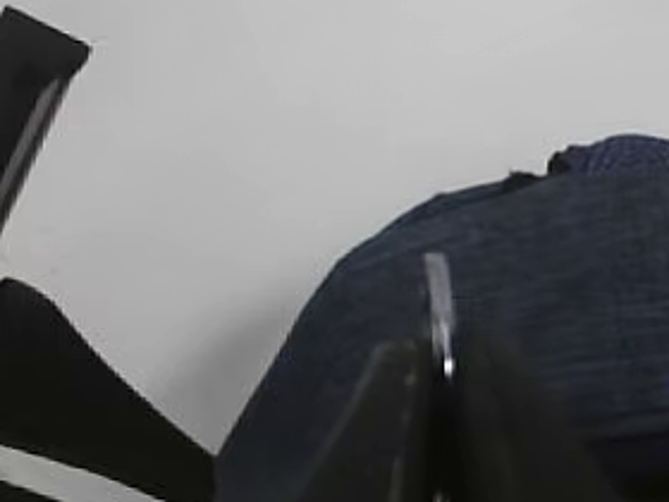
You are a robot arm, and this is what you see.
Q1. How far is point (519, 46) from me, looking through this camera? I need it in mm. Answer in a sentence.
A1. Its depth is about 494 mm.

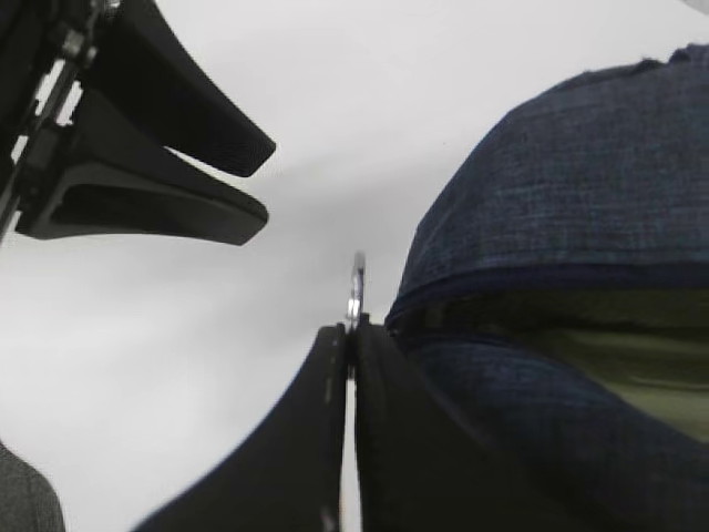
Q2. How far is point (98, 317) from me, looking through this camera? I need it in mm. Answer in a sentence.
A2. Its depth is about 328 mm.

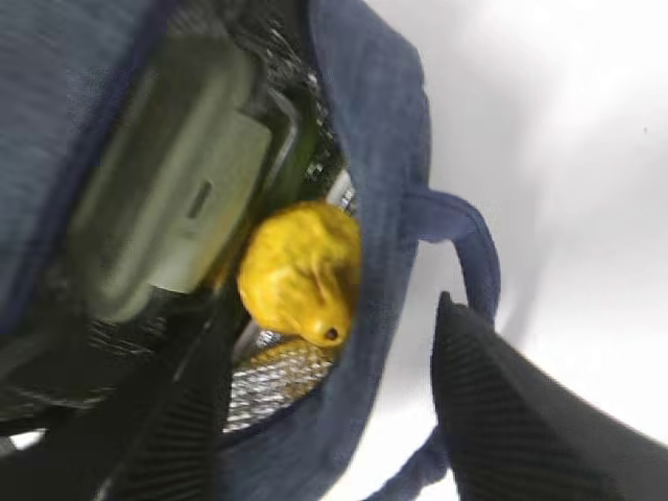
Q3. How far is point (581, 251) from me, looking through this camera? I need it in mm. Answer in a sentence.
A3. Its depth is about 258 mm.

